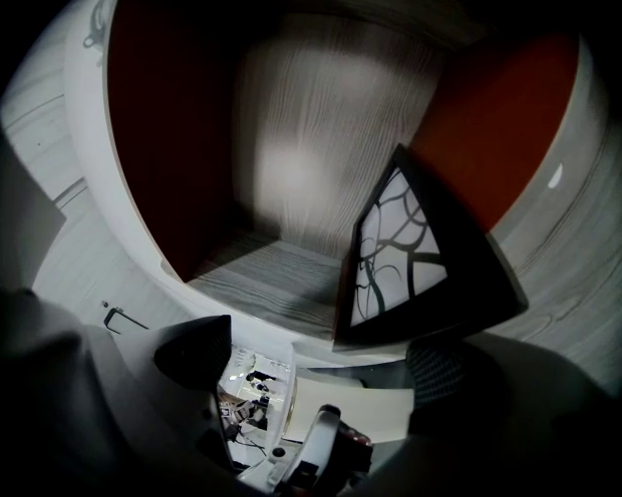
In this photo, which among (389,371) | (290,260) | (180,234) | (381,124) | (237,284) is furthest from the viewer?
(389,371)

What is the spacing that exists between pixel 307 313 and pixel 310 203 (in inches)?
5.59

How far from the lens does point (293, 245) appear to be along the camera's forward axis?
25.2cm

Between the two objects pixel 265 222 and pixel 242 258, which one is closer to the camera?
pixel 242 258

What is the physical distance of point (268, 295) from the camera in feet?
0.61

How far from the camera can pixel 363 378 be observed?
101.0 centimetres

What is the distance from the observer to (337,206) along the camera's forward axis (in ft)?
0.62

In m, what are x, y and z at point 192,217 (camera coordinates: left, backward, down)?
(0.140, -0.150, -0.036)

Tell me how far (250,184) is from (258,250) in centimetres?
9.8

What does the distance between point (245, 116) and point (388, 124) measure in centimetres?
15.7

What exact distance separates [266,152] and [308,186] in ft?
0.22

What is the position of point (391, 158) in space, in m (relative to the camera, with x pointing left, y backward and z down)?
(-0.083, -0.131, -0.093)

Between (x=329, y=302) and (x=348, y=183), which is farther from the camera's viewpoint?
(x=329, y=302)

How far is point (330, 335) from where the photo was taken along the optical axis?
16.7 cm

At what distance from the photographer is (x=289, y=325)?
16.7 cm

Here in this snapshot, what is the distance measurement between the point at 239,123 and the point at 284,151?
0.225 feet

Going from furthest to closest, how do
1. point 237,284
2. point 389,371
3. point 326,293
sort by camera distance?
point 389,371 > point 326,293 > point 237,284

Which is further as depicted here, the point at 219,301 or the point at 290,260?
the point at 290,260

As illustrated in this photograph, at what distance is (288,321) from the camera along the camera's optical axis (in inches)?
6.67

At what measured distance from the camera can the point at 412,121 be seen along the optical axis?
0.336 ft

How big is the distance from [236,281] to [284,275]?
66 millimetres

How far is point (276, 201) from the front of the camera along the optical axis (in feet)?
0.68

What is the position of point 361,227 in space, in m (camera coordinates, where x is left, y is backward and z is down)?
(-0.063, -0.180, -0.025)
